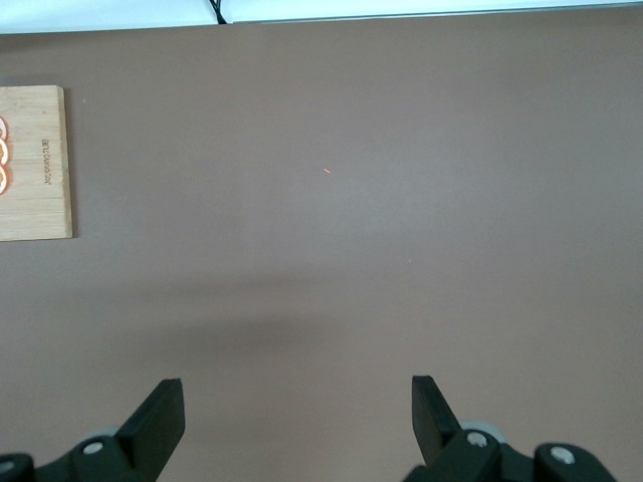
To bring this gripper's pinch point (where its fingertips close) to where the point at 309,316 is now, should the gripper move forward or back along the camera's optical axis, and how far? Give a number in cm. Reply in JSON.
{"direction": "forward", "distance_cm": 46.6}

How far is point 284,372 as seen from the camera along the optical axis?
63.2 cm

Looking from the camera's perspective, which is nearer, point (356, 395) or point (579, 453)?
point (579, 453)

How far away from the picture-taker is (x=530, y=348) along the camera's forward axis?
24.91 inches

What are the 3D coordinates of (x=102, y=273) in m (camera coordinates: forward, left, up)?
(0.625, 0.358, -0.050)

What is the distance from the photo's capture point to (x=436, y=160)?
2.043 feet

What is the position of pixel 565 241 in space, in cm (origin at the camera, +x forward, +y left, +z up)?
(62.8, -39.2, 0.2)

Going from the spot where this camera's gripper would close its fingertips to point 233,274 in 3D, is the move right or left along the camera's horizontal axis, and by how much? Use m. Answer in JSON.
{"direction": "left", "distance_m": 0.135}

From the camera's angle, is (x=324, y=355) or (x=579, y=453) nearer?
(x=579, y=453)

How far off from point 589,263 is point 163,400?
2.287 feet

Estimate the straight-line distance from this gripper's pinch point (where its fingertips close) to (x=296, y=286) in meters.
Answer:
0.47

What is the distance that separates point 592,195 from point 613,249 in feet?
0.31

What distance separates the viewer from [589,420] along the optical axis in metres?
0.64

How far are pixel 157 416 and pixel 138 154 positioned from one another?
58.6 centimetres

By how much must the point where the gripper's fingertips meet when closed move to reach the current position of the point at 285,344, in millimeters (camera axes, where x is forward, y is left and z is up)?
(467, 51, -106)

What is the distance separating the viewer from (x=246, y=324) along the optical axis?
0.63 m

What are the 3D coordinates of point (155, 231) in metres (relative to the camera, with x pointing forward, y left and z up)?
(0.624, 0.272, 0.018)

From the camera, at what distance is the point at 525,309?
0.63 metres

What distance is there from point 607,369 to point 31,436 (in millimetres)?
952

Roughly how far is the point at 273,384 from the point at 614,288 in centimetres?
57.9

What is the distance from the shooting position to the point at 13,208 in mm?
605

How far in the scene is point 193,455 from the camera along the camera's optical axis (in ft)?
2.08

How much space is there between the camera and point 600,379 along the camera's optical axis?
63.5cm

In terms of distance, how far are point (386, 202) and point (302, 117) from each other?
189 millimetres

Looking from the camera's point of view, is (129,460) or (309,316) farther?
(309,316)
